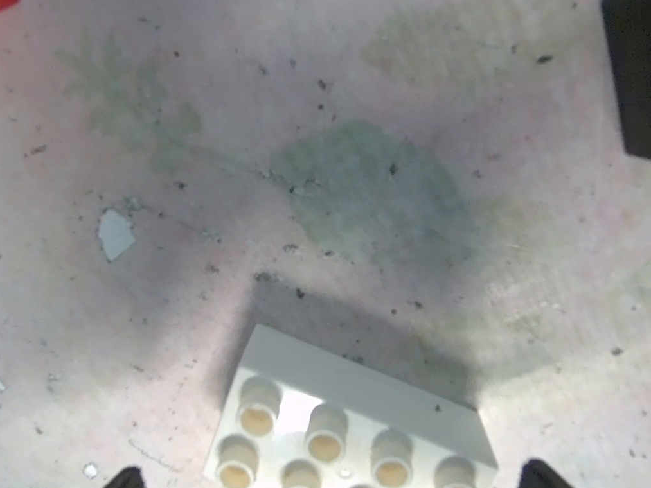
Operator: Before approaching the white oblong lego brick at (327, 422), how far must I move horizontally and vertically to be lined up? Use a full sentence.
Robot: Lining up the fingers on the white oblong lego brick at (327, 422) means moving them 0.0cm to the right and 1.0cm up.
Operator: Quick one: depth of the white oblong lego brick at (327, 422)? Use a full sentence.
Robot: Relative to the camera, the white oblong lego brick at (327, 422) sits at a depth of 9.6cm.
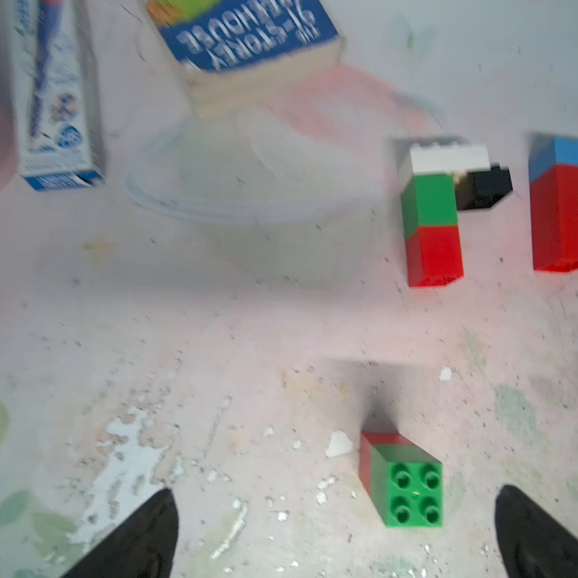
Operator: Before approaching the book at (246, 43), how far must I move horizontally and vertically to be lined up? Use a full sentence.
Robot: Lining up the fingers on the book at (246, 43) means moving them 6.8cm to the left and 14.2cm up.
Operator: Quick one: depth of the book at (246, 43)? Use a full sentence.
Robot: Relative to the camera, the book at (246, 43) sits at a depth of 25.1cm.
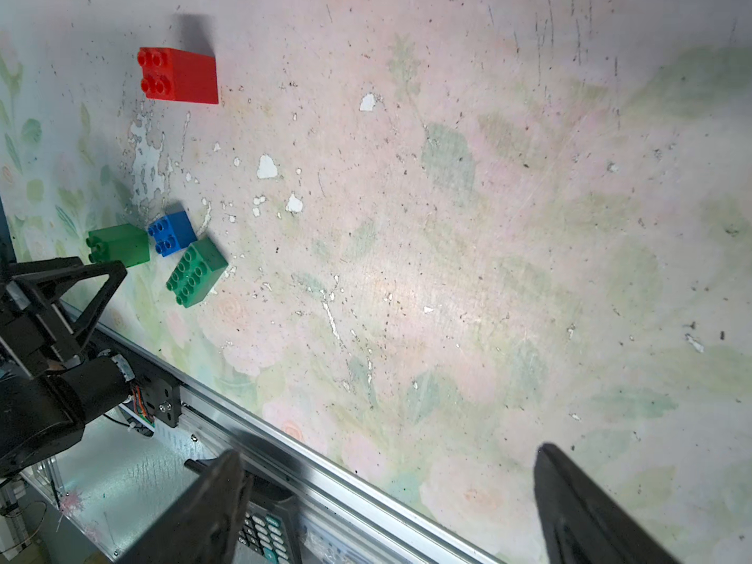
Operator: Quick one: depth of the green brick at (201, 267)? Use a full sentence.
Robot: Relative to the camera, the green brick at (201, 267) sits at a depth of 31.9cm.
